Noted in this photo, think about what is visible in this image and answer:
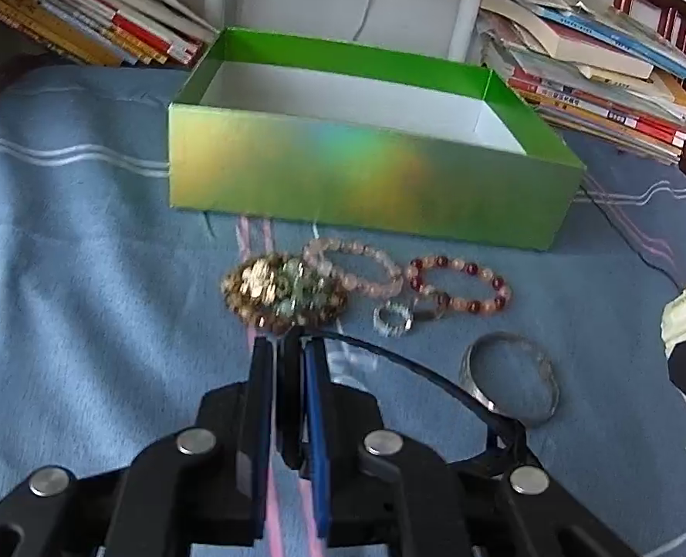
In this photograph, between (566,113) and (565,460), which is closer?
(565,460)

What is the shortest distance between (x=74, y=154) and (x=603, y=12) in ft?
1.982

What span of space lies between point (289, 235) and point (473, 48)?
18.94 inches

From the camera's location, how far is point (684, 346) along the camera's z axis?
144 millimetres

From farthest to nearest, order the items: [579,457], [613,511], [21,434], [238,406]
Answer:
[579,457], [613,511], [21,434], [238,406]

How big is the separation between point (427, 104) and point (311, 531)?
0.399 meters

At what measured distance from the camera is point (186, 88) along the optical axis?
27.4 centimetres

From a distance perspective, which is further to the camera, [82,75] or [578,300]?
[82,75]

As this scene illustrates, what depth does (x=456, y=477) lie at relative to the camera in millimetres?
69

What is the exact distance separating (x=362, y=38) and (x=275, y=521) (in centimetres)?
65.9

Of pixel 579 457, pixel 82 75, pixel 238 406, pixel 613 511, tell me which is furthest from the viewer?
pixel 82 75

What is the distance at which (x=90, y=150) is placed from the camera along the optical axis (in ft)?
1.045

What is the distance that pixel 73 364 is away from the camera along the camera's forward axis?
0.627 feet

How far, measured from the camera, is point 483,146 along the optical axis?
27.4 centimetres

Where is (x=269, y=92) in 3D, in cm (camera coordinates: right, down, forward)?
(-6.6, -17.4, 41.6)

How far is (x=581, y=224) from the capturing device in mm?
380

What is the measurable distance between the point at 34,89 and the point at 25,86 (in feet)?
0.054

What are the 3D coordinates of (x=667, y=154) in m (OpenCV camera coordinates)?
(0.471, -0.159, 0.548)

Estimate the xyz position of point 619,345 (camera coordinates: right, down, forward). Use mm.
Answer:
(184, 48, 275)

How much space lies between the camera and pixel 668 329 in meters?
0.155

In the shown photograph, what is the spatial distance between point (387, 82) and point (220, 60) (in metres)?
0.164

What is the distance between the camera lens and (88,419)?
175 millimetres

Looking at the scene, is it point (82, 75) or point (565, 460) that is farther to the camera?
point (82, 75)
